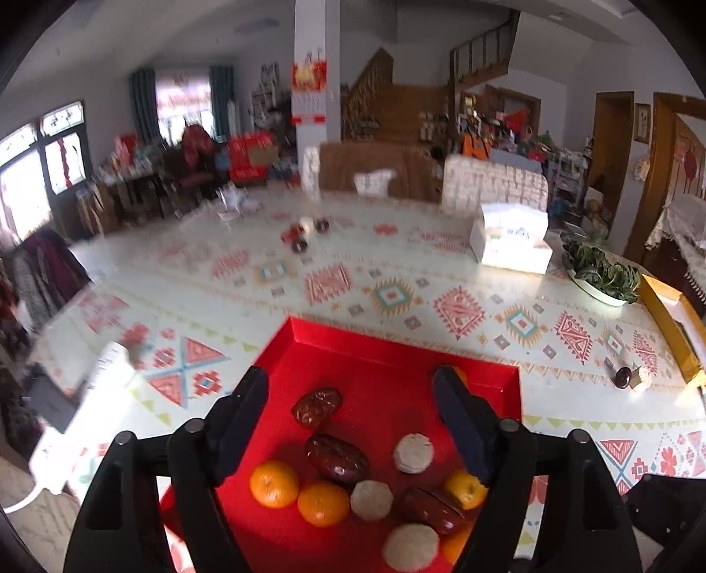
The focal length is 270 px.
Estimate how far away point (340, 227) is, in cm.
53.5
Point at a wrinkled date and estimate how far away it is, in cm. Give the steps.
Pixel: (317, 408)
Edge pixels: (304, 394), (330, 417)
Apparent size = sqrt((330 - 304)**2 + (417 - 394)**2) = 35 px
Real size ~ 2.7 cm
Distance from the camera = focal length * real size / apparent size = 270 * 2.7 / 35 = 20.8 cm
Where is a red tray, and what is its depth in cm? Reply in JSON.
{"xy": [388, 366], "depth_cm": 26.0}
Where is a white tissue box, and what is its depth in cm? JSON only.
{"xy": [512, 240], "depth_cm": 38.4}
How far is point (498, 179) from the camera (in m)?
0.773
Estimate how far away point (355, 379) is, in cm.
24.9
